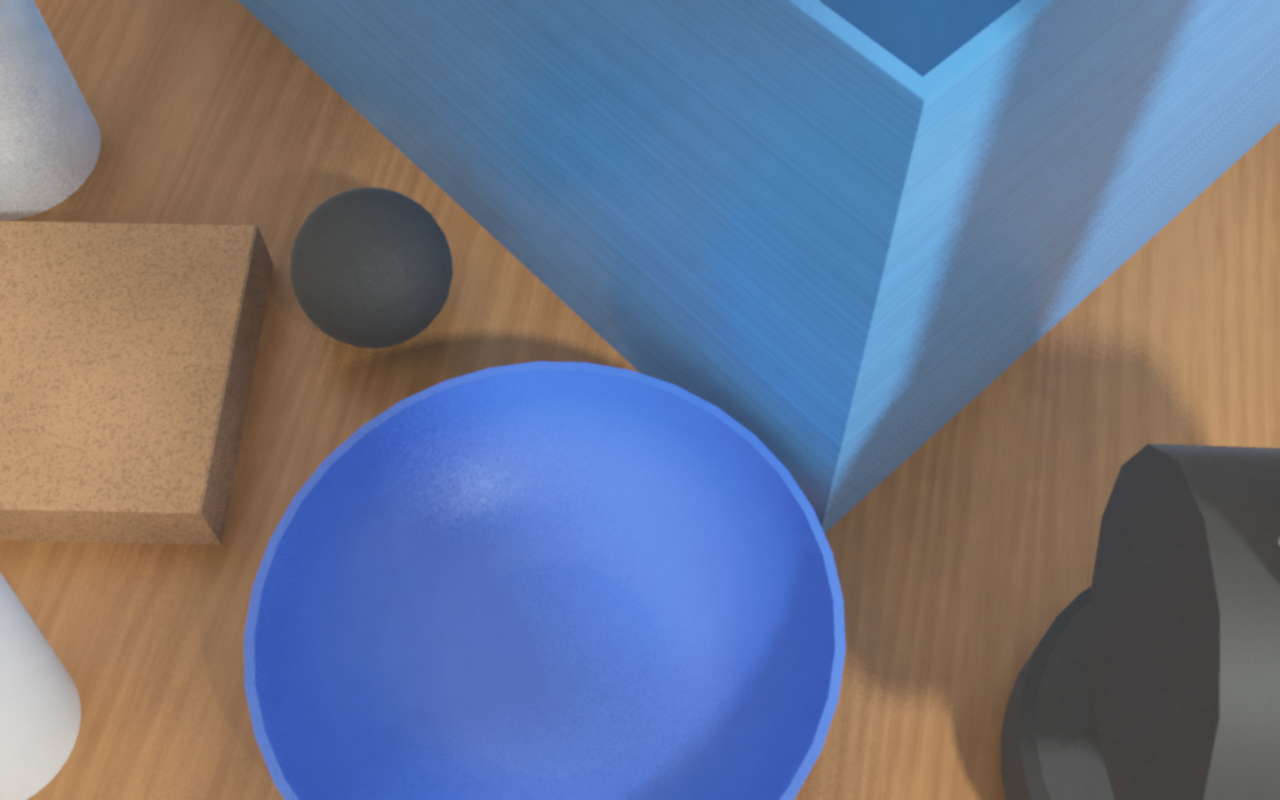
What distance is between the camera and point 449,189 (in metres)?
0.553

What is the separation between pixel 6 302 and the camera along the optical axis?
50.4cm

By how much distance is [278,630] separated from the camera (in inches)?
17.08

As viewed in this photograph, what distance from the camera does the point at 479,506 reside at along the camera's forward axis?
48.0 cm

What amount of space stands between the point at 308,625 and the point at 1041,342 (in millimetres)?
277

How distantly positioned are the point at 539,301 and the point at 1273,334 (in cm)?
27.0

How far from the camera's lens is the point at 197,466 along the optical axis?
1.546 feet

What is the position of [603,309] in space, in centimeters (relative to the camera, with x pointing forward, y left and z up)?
(50.7, 1.3, 3.2)

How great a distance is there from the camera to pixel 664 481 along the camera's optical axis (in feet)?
1.562

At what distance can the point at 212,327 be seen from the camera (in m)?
0.498

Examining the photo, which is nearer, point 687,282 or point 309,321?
point 687,282

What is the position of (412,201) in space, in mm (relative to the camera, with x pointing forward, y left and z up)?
(501, 80, 69)

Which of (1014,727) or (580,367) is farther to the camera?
(580,367)

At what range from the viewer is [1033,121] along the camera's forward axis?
353 millimetres

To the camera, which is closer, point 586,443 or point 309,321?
point 586,443

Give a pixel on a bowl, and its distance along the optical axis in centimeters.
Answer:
(546, 602), 47.1 centimeters

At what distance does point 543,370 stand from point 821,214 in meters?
0.140

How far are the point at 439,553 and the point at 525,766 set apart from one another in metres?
0.077
